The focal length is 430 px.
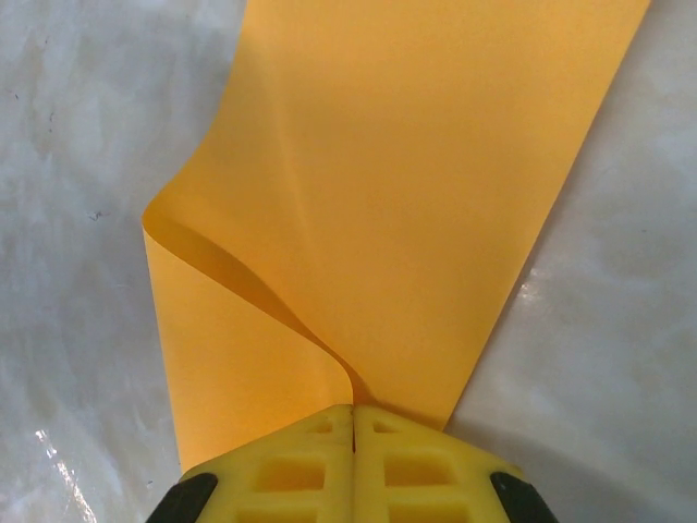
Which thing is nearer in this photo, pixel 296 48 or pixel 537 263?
pixel 537 263

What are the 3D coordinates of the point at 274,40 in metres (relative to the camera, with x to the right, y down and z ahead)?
(-0.020, -0.061, 0.115)

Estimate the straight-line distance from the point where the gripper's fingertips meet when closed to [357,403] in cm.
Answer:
0.5

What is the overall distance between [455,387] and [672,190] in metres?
0.051

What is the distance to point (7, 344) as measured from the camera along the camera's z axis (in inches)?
7.10

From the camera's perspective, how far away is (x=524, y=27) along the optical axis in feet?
0.273

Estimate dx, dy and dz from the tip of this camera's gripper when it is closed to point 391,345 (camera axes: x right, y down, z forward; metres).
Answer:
(0.009, -0.018, -0.002)

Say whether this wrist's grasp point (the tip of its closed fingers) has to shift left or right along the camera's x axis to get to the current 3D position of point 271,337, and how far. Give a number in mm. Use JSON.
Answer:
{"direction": "left", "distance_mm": 19}

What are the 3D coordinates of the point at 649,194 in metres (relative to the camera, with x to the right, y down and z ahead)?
(0.051, -0.012, 0.072)

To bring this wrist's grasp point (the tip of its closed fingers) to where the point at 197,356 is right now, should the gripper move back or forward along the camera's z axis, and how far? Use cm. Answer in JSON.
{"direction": "forward", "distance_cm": 1.8}

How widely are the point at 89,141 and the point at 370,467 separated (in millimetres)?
160

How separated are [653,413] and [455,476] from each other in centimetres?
3.6

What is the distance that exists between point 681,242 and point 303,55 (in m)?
0.092

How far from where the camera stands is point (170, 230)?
123 millimetres

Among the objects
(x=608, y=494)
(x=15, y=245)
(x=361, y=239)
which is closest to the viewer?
(x=608, y=494)

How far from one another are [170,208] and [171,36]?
0.061m

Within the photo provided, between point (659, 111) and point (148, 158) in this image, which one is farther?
point (148, 158)

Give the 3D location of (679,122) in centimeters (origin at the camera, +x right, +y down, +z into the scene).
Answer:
(5.5, -2.4, 7.1)

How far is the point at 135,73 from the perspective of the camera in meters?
0.150

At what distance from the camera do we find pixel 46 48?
184 mm

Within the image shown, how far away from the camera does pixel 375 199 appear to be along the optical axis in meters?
0.096

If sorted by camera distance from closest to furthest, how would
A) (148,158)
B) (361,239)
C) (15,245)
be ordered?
(361,239), (148,158), (15,245)

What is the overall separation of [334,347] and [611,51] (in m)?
0.079

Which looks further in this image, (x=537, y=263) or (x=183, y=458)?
(x=183, y=458)

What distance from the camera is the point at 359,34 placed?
10.2 centimetres

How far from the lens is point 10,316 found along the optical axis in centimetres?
18.1

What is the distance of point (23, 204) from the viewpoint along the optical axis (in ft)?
0.600
